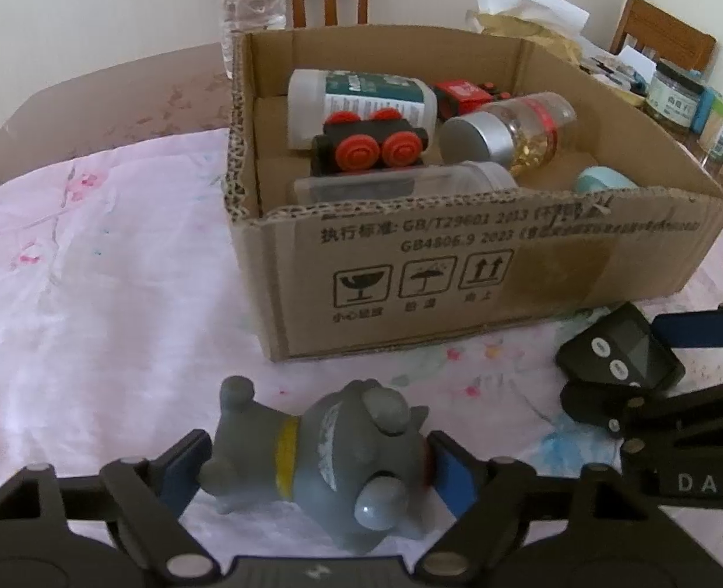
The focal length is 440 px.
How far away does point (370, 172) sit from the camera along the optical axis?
16.8 centimetres

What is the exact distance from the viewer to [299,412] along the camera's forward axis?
0.164 metres

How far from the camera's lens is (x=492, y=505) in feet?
0.250

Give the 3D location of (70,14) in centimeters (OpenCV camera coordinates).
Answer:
(-74.9, -79.3, 79.7)

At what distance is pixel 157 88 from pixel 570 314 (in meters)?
0.433

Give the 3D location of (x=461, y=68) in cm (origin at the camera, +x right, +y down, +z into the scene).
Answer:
(9.1, -19.8, 33.9)

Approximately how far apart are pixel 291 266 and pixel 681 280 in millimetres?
225

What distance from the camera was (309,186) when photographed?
6.24 inches

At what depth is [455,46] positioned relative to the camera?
0.323 metres

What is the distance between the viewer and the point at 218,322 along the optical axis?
189mm

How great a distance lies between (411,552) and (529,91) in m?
0.373

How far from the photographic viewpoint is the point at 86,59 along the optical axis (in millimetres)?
912

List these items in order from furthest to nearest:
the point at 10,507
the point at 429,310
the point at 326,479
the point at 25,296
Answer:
the point at 25,296 → the point at 429,310 → the point at 326,479 → the point at 10,507

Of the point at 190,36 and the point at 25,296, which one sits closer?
the point at 25,296

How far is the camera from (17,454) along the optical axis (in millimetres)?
133

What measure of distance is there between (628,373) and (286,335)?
15.6cm

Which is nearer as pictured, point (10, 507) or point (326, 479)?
point (10, 507)
